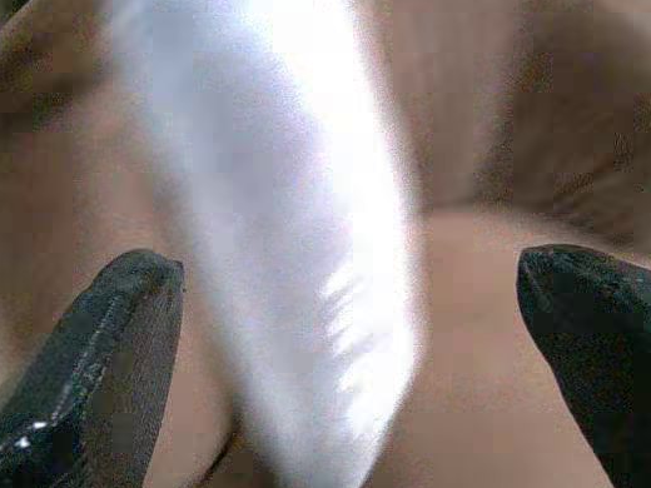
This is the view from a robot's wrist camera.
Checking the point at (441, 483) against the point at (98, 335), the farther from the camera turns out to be the point at (441, 483).
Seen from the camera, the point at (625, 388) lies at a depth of three inches.
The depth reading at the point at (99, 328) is three inches.
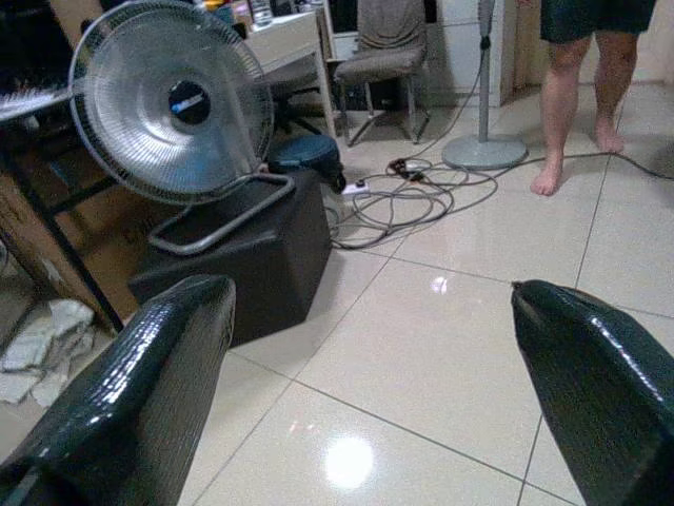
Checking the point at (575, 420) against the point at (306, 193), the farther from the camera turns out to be the point at (306, 193).
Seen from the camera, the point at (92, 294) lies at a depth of forty-three inches.
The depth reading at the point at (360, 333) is forty-four inches.
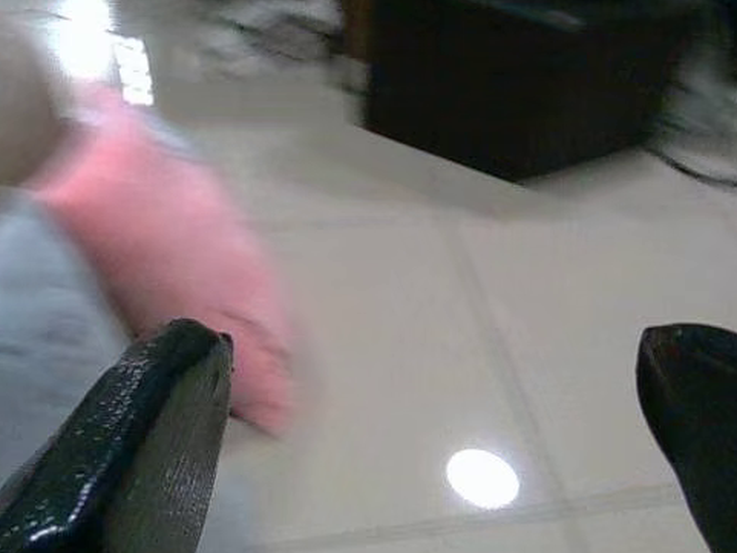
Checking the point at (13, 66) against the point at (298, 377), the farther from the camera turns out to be the point at (298, 377).
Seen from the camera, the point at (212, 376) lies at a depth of four inches.
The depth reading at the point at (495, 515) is twenty-six inches.
